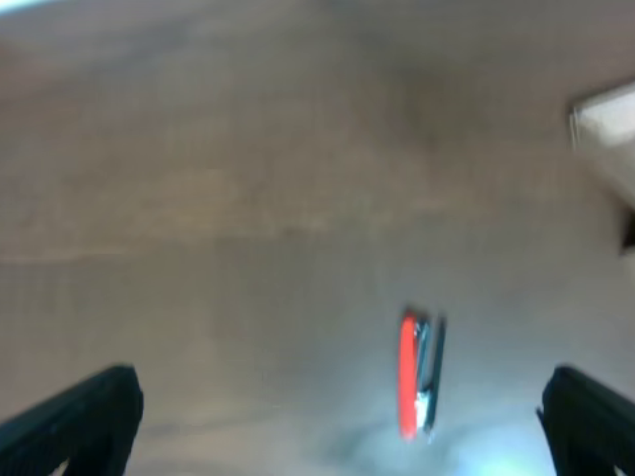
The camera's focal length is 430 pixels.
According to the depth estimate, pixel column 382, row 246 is 0.42 metres from the camera.
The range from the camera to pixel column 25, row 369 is 0.53 metres.
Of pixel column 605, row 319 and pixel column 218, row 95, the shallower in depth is pixel column 605, row 319.
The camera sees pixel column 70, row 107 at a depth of 0.56 metres.
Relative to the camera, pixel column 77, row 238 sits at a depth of 0.53 metres.
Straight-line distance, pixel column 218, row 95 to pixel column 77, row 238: 0.24 metres.
